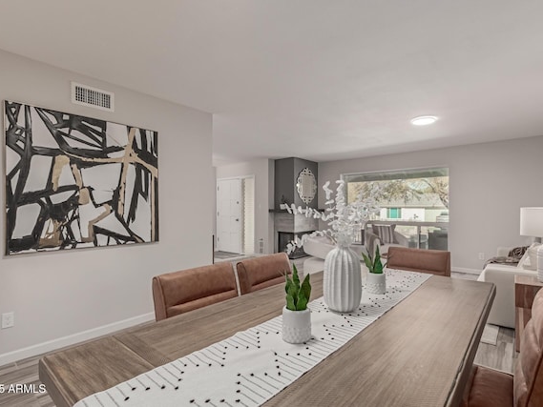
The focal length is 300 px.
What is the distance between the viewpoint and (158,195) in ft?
10.7

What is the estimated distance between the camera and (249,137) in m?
4.97

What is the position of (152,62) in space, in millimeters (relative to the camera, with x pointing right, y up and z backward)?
(-961, 1143, -2452)

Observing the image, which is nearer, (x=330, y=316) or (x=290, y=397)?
(x=290, y=397)

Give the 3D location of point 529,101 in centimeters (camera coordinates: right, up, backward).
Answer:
(281, 111, -313)

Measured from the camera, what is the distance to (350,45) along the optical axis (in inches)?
84.2

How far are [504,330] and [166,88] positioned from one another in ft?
13.4

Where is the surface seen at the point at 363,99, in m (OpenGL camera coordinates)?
(1.00, 1.13, -3.19)

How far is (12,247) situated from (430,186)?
6.34 m

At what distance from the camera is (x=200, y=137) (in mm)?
3675

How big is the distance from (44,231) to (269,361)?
2.44 m

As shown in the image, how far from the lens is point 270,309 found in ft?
4.58

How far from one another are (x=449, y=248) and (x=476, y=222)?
0.68 metres

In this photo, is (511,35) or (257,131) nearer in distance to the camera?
(511,35)

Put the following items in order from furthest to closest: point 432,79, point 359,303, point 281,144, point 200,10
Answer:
point 281,144
point 432,79
point 200,10
point 359,303

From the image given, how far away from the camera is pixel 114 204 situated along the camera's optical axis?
9.53 ft

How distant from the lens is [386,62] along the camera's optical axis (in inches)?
93.4

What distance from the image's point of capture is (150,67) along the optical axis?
254cm

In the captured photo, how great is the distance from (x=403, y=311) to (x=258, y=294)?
730mm

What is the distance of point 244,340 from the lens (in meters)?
1.08

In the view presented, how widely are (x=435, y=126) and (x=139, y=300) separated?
14.3ft

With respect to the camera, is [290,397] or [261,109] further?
[261,109]

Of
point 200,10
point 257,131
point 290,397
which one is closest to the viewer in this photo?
point 290,397
